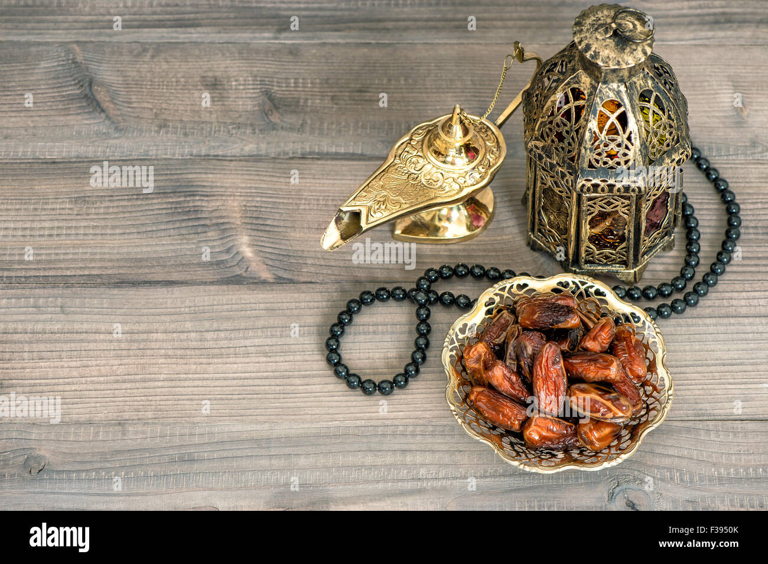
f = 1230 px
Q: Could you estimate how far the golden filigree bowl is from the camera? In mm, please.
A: Maybe 687mm.
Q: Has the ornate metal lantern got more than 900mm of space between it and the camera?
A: Nope
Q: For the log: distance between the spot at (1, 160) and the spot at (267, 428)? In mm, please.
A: Around 266mm, point to point.
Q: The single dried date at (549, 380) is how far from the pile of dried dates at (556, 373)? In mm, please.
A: Looks like 6mm.
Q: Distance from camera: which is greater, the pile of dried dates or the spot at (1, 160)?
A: The spot at (1, 160) lies farther out.
